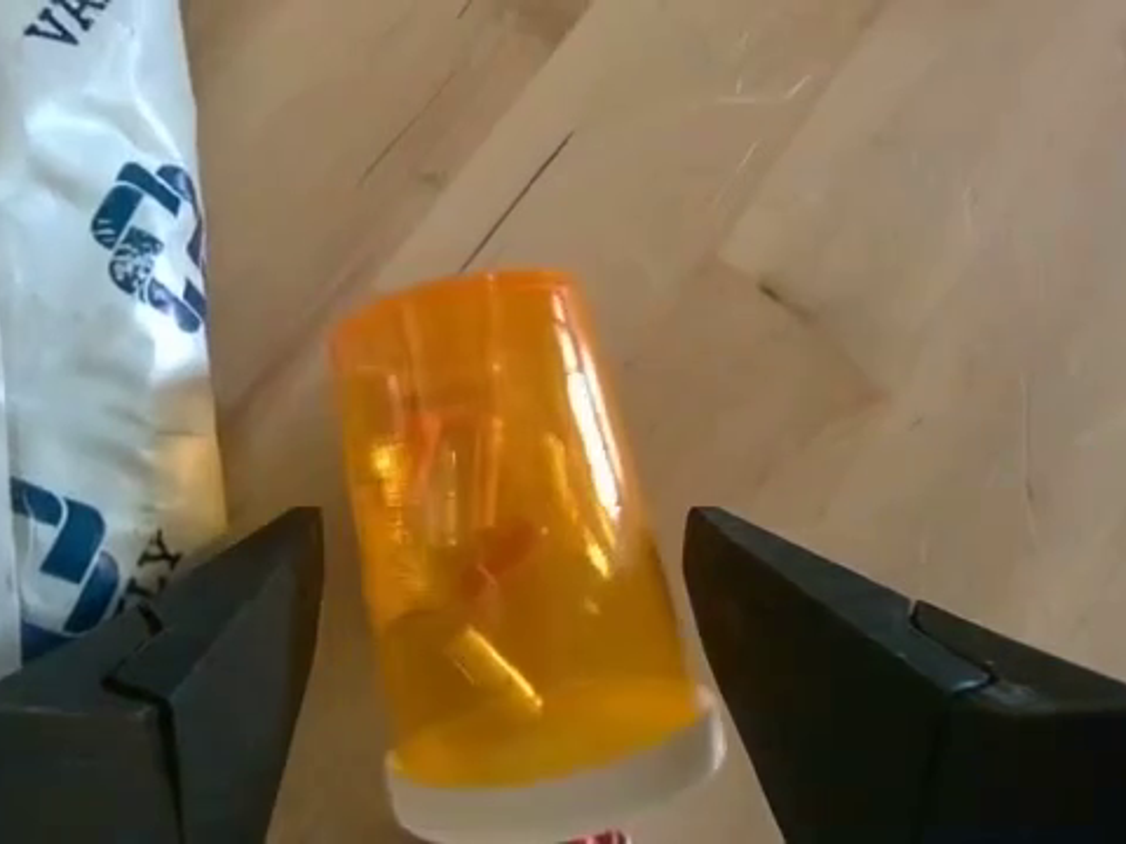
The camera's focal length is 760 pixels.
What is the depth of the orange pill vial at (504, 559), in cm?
9.9
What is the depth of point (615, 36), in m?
0.138
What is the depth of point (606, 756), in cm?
8.9
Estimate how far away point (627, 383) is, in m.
0.132
